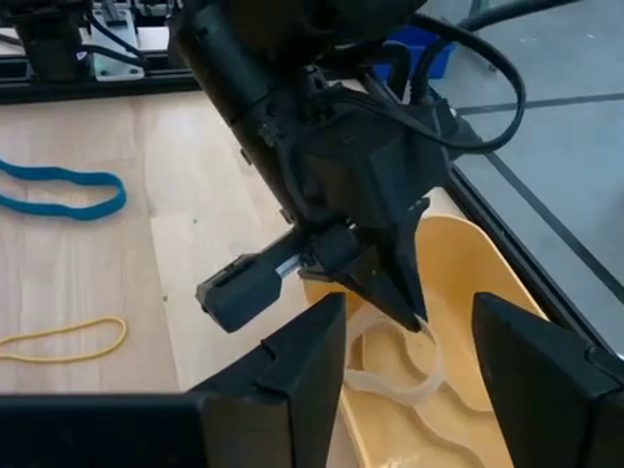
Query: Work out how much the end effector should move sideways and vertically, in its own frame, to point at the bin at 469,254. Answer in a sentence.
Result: Move 68 millimetres to the right and 72 millimetres down.
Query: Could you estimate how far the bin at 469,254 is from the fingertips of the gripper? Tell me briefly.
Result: Around 230 millimetres, I'd say.
